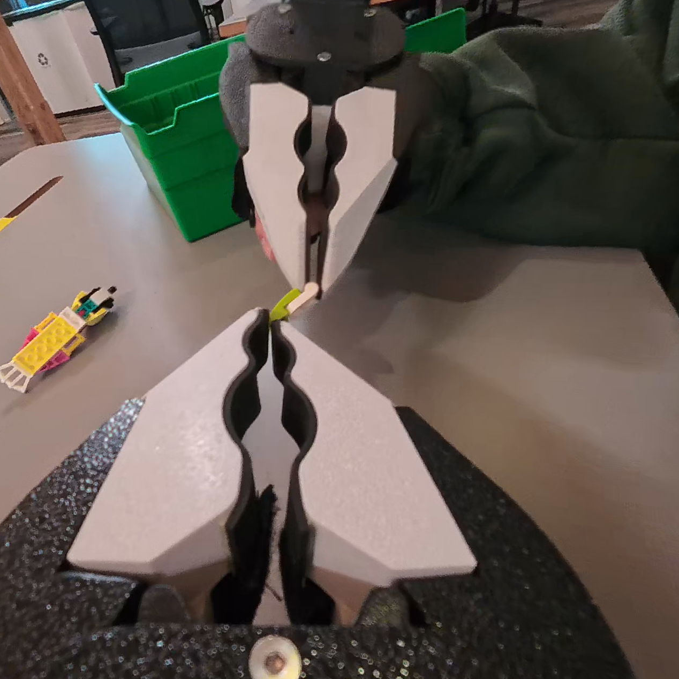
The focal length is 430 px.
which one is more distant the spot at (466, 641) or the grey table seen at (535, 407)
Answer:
the grey table seen at (535, 407)
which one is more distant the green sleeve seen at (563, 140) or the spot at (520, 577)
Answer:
the green sleeve seen at (563, 140)
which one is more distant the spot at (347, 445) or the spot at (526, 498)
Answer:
the spot at (526, 498)
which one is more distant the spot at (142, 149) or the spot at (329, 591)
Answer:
the spot at (142, 149)
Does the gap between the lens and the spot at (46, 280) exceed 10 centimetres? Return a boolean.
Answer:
true
